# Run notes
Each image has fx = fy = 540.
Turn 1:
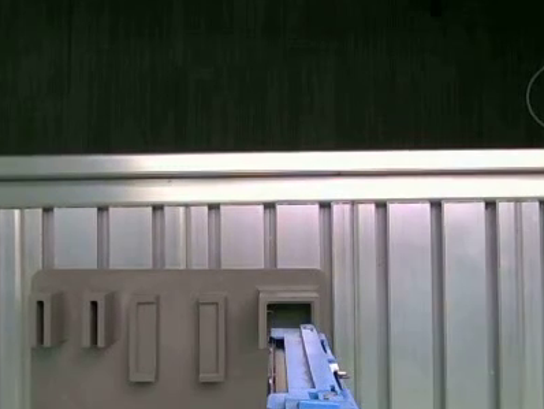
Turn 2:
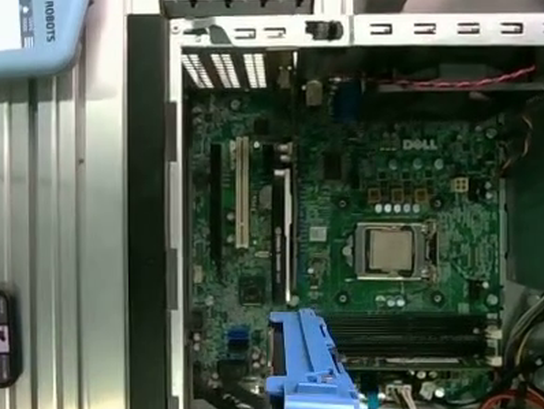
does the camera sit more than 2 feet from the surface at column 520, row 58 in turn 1 Yep.
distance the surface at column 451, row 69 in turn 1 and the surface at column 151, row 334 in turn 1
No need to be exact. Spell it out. Four feet.
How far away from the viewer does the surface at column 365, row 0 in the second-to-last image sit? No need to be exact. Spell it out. Four feet.
